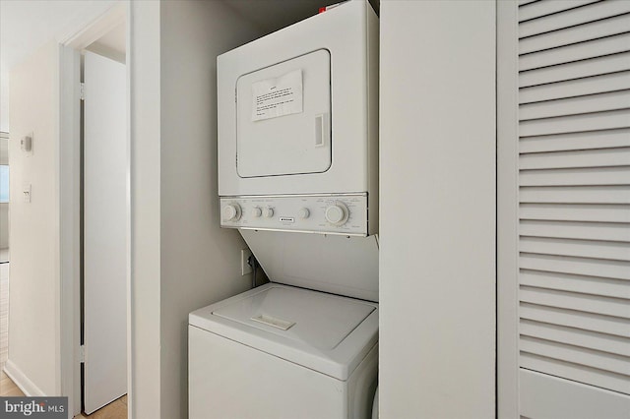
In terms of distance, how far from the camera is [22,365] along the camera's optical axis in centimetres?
257

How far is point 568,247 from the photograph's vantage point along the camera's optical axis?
65 cm

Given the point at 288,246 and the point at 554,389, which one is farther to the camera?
the point at 288,246

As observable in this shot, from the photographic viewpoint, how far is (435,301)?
77 centimetres

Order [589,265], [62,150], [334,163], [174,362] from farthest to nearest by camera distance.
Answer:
1. [62,150]
2. [174,362]
3. [334,163]
4. [589,265]

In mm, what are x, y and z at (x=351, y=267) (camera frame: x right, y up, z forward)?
(190, -296, 1529)

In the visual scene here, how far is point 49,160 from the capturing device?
7.21ft

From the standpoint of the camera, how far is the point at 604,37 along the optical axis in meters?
0.61

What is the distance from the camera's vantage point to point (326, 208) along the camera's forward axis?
119 centimetres

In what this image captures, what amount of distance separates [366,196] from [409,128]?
1.13 ft

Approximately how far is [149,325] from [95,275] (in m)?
1.15

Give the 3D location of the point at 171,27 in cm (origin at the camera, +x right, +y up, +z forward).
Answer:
(-68, 87, 141)

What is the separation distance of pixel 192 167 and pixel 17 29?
191cm

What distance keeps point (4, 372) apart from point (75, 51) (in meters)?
2.97

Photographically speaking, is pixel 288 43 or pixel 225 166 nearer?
pixel 288 43

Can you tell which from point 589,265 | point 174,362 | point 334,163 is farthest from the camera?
point 174,362

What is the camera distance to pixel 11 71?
2.73 m

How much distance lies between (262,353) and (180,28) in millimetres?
1548

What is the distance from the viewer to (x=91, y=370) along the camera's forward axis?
221 cm

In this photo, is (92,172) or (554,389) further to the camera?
(92,172)

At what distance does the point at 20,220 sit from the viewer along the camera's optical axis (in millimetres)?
2637

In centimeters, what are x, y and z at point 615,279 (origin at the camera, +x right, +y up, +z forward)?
(62, -14, 61)

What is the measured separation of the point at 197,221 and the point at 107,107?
4.93 ft
